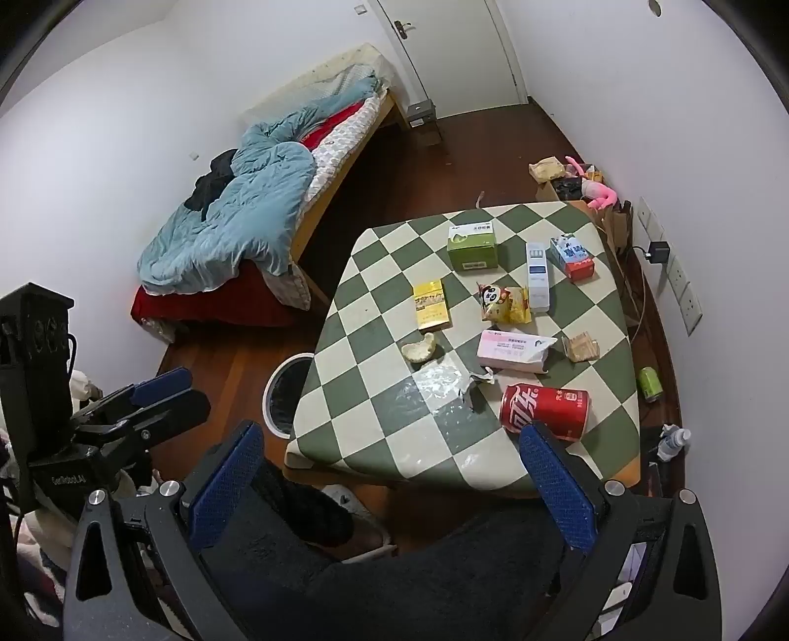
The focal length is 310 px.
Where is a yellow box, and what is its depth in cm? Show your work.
Pixel: (428, 295)
Edges: (415, 307), (445, 301)
Apparent span = √((445 − 415)² + (307 − 301)²) = 31 px
Actual span ≈ 5.4 cm
Depth = focal length × actual span / apparent span = 310 × 5.4 / 31 = 54.0 cm
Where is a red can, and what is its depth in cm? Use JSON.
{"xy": [562, 410], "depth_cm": 30.9}
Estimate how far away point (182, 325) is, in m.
1.86
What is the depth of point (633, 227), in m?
0.74
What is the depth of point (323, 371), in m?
0.58
